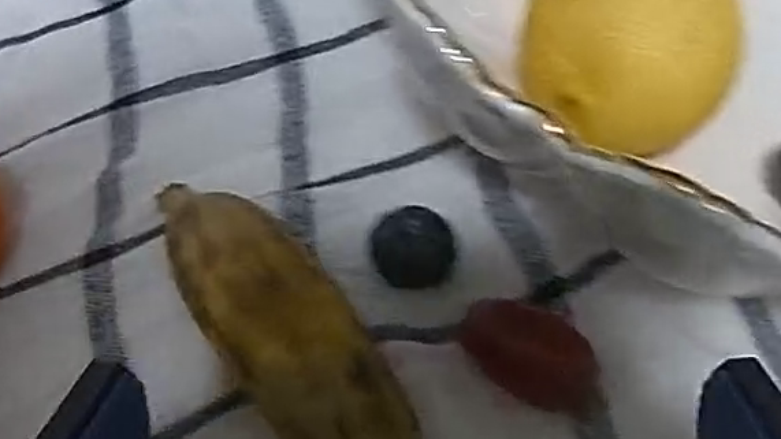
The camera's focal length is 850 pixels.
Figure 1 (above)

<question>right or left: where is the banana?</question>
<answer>left</answer>
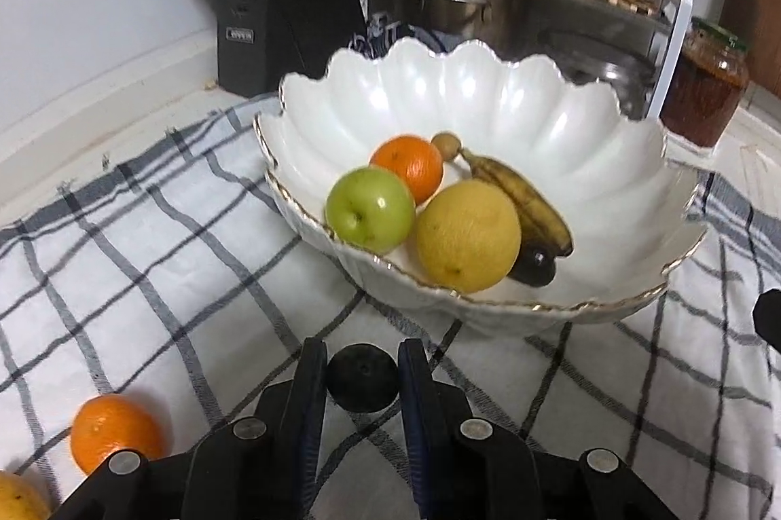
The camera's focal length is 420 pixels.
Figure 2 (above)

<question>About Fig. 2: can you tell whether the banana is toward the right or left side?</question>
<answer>right</answer>
